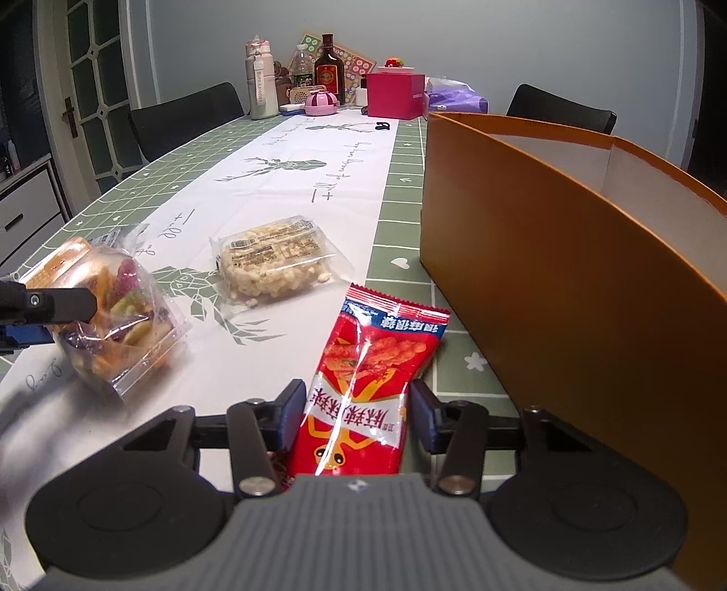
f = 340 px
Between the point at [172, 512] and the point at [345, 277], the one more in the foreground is the point at [172, 512].
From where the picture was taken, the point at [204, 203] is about 37.8 cm away.
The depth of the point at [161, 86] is 98.8 cm.
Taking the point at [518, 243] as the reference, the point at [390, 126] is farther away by 52.8 cm.
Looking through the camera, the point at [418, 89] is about 71.9 cm away.
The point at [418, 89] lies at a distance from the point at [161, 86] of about 104.4 cm.
